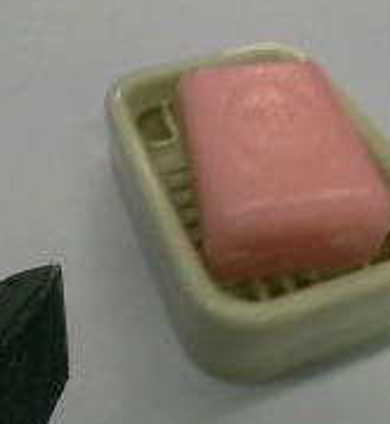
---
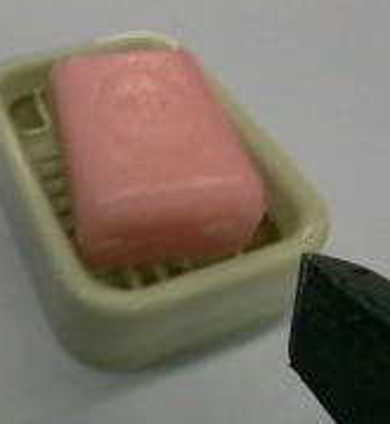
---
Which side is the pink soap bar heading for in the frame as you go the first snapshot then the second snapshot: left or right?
left
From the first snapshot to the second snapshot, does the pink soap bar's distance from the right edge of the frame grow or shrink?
grow
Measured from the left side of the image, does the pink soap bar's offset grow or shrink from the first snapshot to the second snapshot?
shrink
